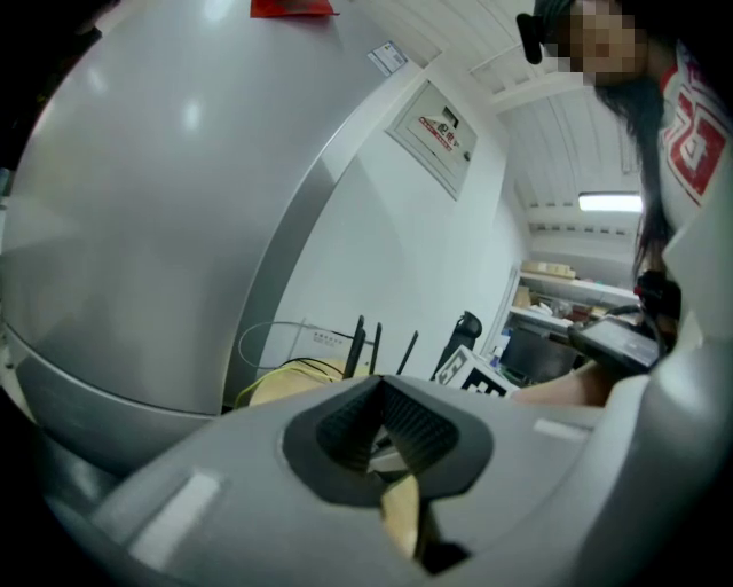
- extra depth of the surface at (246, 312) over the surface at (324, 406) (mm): 521
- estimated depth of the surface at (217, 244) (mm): 164
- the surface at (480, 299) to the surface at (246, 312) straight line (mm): 1620
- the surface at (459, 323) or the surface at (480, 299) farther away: surface at (480, 299)
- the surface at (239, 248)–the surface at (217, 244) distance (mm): 29
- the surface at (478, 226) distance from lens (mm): 842
